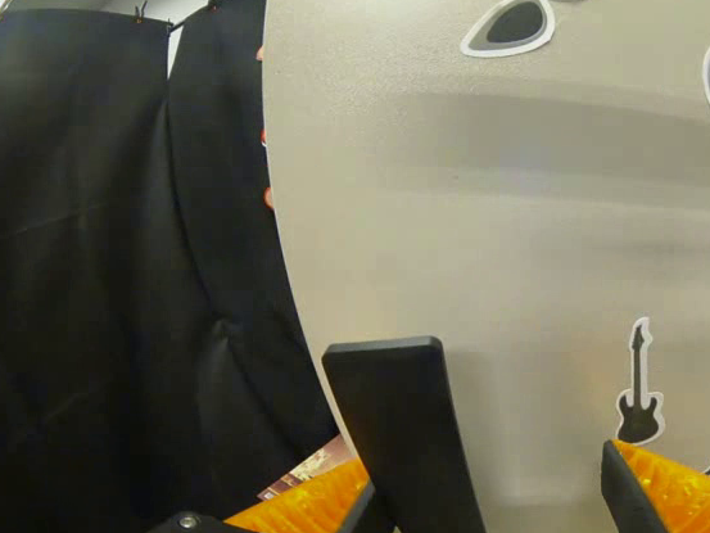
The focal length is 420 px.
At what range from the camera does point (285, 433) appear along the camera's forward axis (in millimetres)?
966

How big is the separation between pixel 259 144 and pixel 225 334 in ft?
1.61

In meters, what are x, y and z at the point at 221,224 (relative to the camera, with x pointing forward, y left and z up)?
(0.941, 0.317, 0.108)

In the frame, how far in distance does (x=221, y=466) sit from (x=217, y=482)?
0.05 meters

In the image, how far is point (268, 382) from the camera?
37.78 inches

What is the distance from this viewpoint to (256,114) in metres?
0.88

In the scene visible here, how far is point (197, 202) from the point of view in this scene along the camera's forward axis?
37.57 inches

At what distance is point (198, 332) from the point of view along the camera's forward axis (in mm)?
945

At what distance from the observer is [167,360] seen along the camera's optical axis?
90.5 cm

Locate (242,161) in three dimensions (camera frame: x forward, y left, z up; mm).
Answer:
(904, 270, 261)

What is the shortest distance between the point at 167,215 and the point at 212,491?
0.76 meters

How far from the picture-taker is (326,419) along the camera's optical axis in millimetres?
942

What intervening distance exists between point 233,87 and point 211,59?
5.98 inches

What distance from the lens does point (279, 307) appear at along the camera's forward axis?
93.0 centimetres

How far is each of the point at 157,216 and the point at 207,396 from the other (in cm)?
48.5

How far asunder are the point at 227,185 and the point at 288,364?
47.3cm

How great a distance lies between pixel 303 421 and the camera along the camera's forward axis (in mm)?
953

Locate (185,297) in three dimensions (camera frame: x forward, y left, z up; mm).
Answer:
(946, 414, -77)
